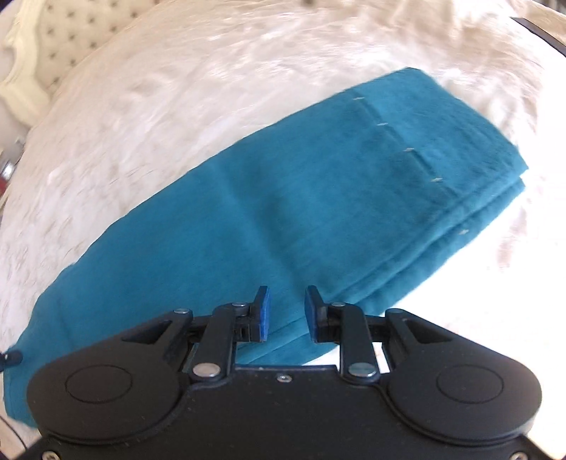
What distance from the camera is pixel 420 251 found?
0.181 meters

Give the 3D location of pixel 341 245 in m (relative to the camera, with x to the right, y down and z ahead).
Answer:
(0.043, 0.009, 0.199)

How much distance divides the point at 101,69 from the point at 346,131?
4.219 feet

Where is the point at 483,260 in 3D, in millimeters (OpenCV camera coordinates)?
(169, 23, 179)

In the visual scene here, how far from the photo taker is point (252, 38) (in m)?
0.438

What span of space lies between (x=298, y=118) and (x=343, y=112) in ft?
0.160

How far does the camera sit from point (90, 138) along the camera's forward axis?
1.487 ft

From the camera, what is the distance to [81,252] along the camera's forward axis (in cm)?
30.1

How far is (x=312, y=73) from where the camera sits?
0.326 meters

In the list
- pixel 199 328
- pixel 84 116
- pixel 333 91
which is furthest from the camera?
pixel 84 116

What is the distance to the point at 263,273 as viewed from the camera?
0.679 feet

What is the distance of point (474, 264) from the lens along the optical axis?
7.10 inches

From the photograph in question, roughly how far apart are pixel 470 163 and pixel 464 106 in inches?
3.57

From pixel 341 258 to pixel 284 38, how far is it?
0.444 meters

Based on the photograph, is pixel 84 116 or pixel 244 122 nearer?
pixel 244 122

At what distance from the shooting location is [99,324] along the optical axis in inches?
8.78

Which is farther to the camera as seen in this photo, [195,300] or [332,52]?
[332,52]

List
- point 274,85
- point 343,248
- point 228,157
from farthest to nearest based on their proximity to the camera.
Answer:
point 274,85 → point 228,157 → point 343,248

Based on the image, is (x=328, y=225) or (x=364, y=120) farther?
(x=364, y=120)

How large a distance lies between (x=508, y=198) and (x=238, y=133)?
30.5cm

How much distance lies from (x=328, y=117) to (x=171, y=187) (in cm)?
18.5

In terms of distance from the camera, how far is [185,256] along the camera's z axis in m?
0.230

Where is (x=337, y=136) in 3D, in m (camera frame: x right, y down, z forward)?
(0.050, -0.095, 0.243)
